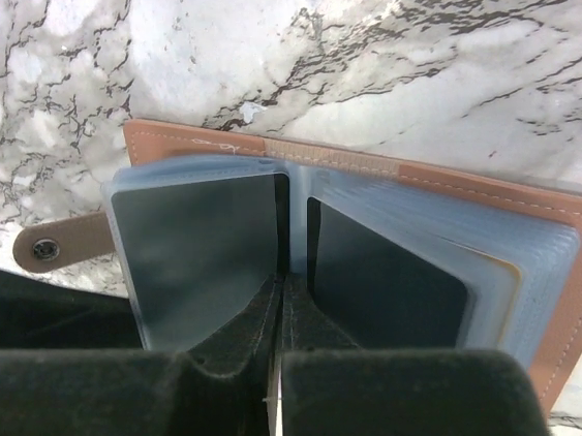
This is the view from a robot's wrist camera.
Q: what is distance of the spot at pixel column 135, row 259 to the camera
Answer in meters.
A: 0.130
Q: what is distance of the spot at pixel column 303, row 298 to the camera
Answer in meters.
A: 0.115
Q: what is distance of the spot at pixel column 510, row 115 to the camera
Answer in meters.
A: 0.096
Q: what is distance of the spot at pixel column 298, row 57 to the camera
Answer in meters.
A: 0.114
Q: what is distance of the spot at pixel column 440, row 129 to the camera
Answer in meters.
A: 0.105
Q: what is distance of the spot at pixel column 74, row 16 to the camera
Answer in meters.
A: 0.144
